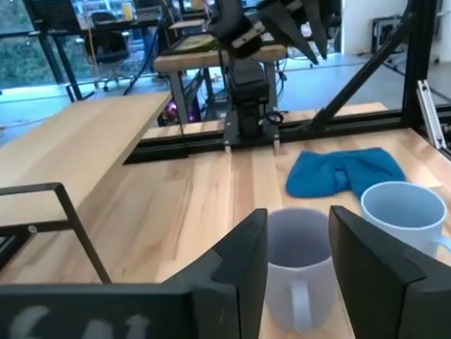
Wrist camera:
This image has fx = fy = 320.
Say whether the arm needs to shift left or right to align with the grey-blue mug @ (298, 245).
right

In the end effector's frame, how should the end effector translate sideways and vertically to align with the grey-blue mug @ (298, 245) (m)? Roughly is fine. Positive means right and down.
[0.02, 0.15]

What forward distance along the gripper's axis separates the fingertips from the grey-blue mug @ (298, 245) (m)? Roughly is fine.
0.20

